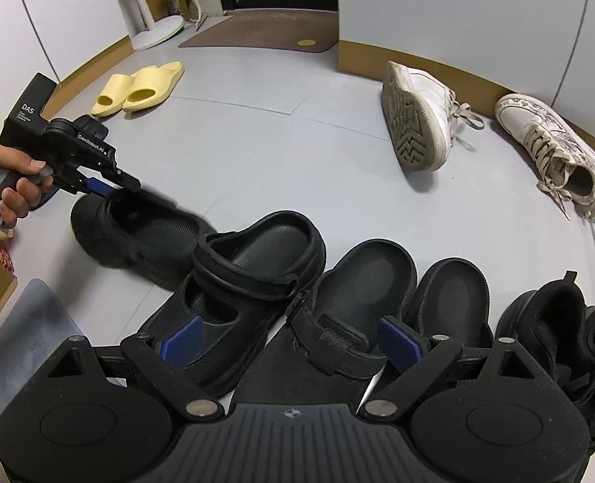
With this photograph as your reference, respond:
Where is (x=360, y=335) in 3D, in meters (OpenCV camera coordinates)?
(0.051, 0.076, 0.237)

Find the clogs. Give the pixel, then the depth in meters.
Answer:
[251,281], 0.264 meters

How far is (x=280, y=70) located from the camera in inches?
26.13

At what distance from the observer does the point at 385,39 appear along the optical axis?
510mm

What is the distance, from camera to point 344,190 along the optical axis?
44.1 cm

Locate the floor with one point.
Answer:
[255,142]

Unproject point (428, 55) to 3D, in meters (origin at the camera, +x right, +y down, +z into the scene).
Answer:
(0.264, -0.379, 0.493)

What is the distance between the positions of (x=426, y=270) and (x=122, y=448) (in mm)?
348

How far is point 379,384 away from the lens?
243 mm

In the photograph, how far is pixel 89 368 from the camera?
0.209ft

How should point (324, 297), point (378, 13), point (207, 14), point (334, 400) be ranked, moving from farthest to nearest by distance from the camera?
point (207, 14)
point (378, 13)
point (324, 297)
point (334, 400)

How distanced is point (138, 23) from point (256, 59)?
0.796 meters

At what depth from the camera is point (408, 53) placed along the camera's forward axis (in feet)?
1.680

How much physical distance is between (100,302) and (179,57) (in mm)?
811

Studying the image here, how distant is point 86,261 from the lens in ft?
1.333

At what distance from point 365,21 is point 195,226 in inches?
20.68

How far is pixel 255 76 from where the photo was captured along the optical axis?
25.79 inches

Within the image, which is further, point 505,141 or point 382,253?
point 505,141

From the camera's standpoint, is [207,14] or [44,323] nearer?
[44,323]
